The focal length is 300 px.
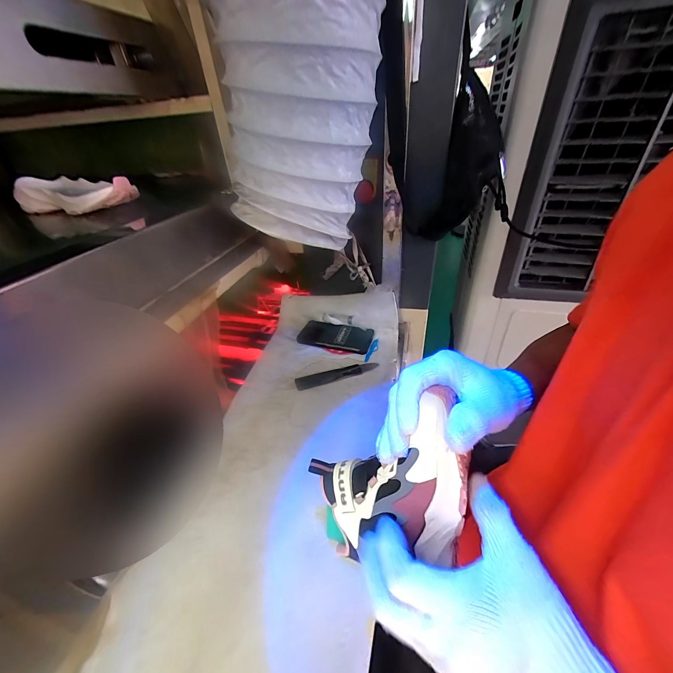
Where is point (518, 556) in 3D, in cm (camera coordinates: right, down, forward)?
(14.0, 17.0, 23.3)

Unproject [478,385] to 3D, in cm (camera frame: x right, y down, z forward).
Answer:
(13.2, 4.5, 28.2)

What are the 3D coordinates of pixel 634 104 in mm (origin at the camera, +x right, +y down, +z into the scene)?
(507, -394, 514)

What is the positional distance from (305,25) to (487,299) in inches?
26.02

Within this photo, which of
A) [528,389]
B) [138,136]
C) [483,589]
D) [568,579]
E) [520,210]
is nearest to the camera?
[483,589]

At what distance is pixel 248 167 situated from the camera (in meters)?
0.430

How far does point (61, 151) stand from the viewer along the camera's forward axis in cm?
66.6

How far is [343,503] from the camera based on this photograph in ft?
1.036

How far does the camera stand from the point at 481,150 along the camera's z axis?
0.514m

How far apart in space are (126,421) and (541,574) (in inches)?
19.38

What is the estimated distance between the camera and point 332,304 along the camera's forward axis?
2.450 feet

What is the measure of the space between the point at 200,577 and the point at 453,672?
0.920 ft

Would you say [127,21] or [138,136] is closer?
[127,21]

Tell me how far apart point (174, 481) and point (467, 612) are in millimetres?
403

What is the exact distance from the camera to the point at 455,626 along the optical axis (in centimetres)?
20.8

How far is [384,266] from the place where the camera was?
25.74 inches

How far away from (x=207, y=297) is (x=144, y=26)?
35.7cm

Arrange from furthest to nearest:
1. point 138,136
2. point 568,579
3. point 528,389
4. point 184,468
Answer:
point 138,136 → point 184,468 → point 528,389 → point 568,579

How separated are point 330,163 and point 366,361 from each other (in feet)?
1.198

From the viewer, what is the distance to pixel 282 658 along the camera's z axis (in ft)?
0.970

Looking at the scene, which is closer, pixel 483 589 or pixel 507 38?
pixel 483 589

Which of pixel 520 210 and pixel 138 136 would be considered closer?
pixel 138 136

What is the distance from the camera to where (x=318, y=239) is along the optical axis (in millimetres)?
498
